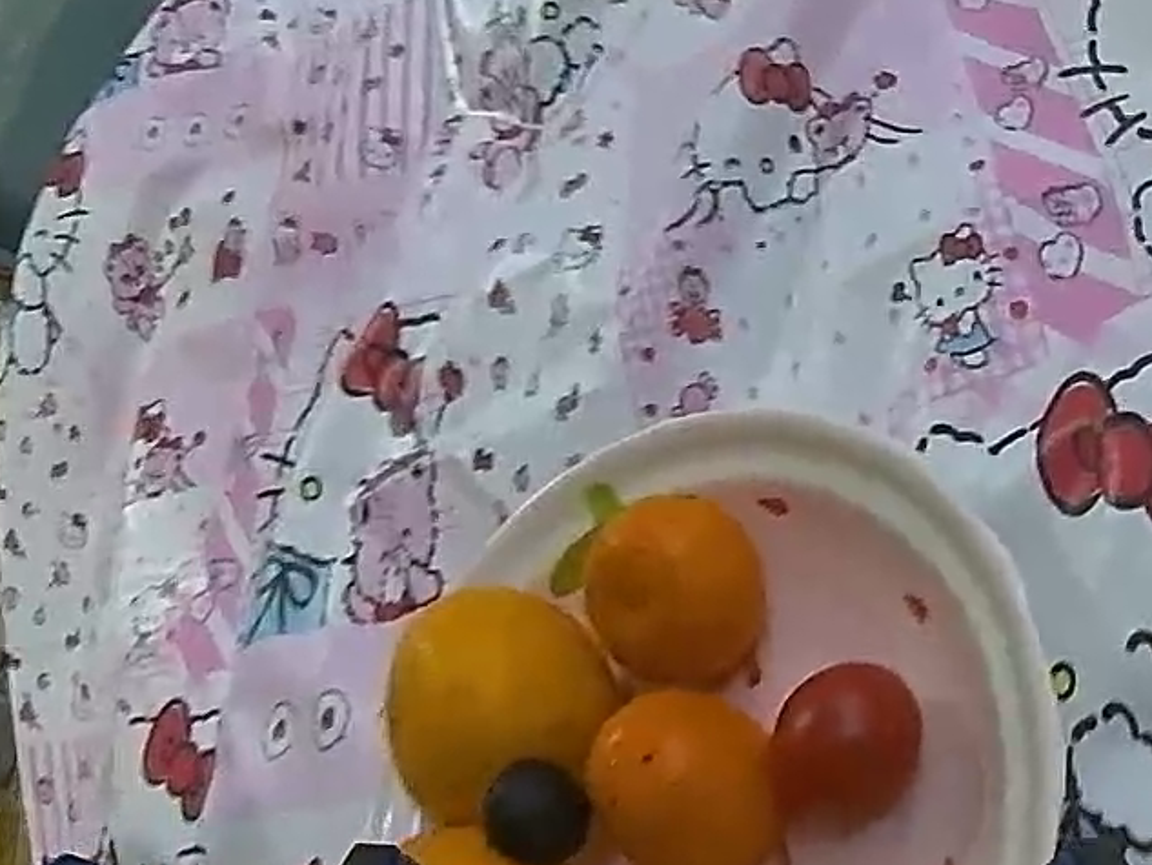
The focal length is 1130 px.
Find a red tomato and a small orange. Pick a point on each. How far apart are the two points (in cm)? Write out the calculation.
Red tomato: at (843, 747), depth ~ 22.2 cm
Small orange: at (670, 567), depth ~ 25.6 cm
Difference in the image plane ~ 5.1 cm
Depth difference = 25.6 - 22.2 = 3.4 cm
Distance = sqrt(difference in the image plane**2 + depth difference**2) = sqrt(5.1**2 + 3.4**2) = 6.1 cm
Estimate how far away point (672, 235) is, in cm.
30.5
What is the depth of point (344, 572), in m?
0.35
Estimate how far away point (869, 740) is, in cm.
22.1
